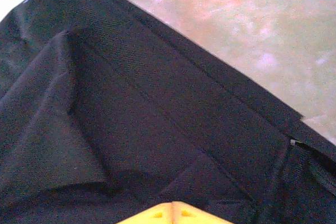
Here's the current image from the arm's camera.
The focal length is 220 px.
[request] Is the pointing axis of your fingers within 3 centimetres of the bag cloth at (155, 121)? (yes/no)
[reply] Yes
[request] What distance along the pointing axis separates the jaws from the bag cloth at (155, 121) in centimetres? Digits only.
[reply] 9.5
